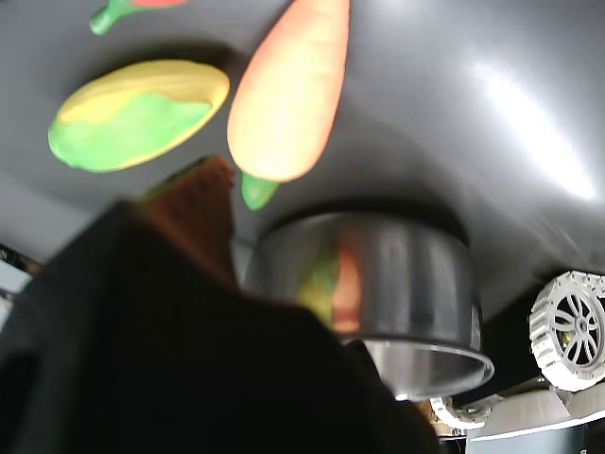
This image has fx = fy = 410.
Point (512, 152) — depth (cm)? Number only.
21.6
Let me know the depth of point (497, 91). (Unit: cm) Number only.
18.3
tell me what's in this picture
a shiny metal pot on a dark grey surface with a toy carrot, a yellow and green toy corn, part of a red and green toy, a white wheel on the right, and a blurry dark shape in front.
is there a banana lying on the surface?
no, no banana
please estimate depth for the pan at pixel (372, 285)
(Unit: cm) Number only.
22.9
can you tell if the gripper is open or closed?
can't tell, it's too dark and blurry
